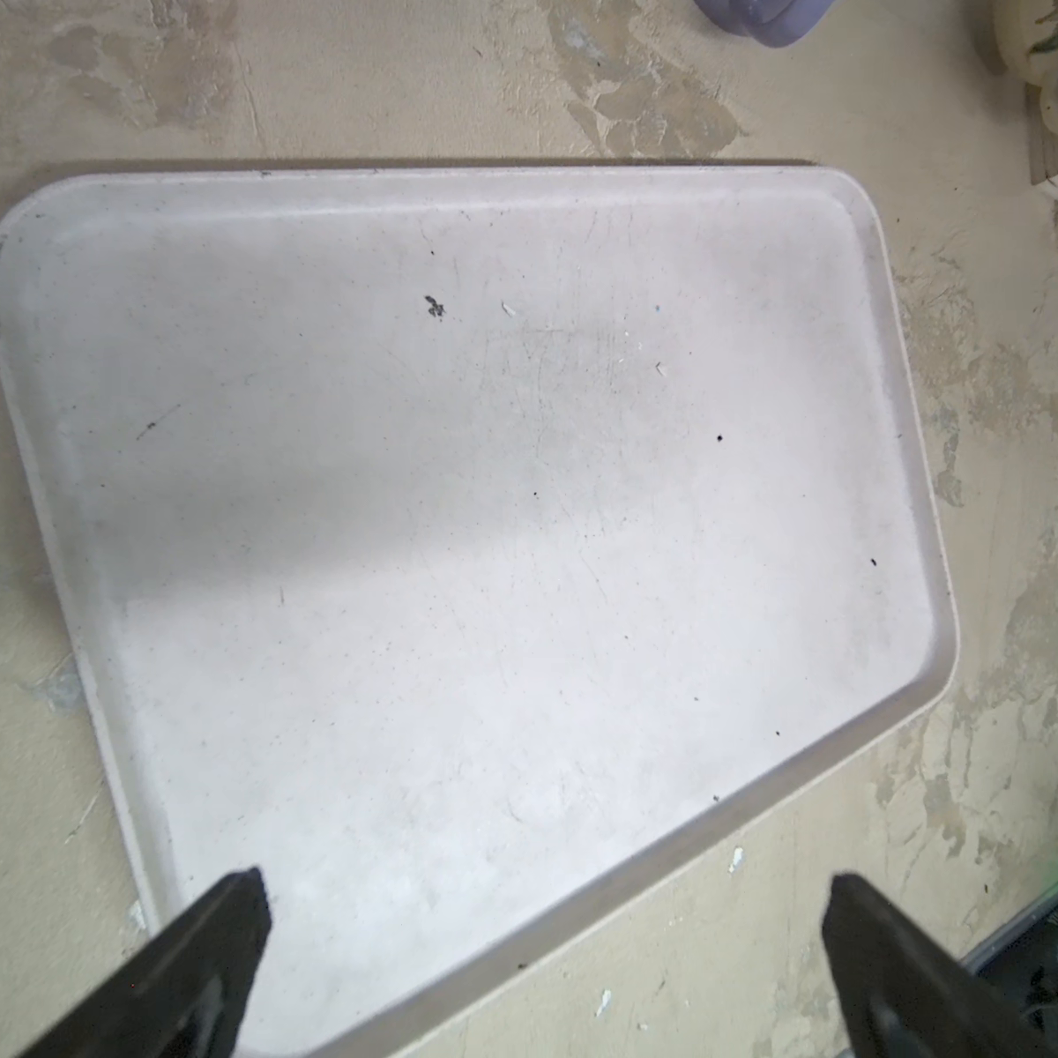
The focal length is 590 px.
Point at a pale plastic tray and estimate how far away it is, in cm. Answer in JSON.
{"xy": [465, 549], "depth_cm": 22.2}
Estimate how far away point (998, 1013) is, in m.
0.062
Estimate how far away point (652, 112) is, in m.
0.276
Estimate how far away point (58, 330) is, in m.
0.173
